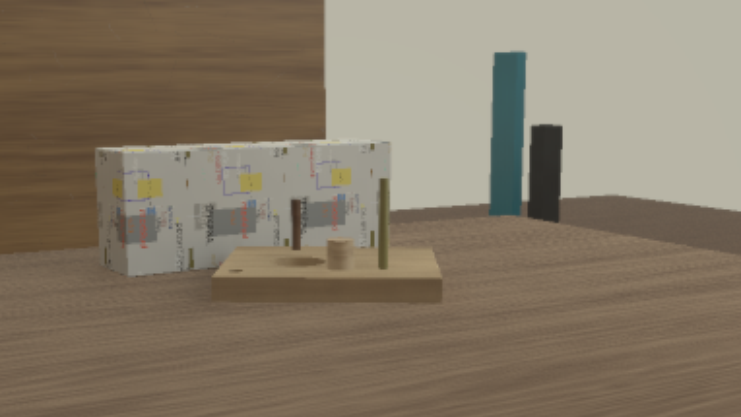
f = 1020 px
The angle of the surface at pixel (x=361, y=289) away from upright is 0 deg.
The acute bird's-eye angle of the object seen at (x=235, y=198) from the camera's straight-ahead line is 55 deg.
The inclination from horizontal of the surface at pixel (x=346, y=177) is 90 deg.
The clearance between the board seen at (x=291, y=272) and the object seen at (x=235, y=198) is 0.5cm.
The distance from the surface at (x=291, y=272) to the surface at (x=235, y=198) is 9.7cm.
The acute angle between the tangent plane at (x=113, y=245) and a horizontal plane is 90 deg.
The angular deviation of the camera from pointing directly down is 83 deg.
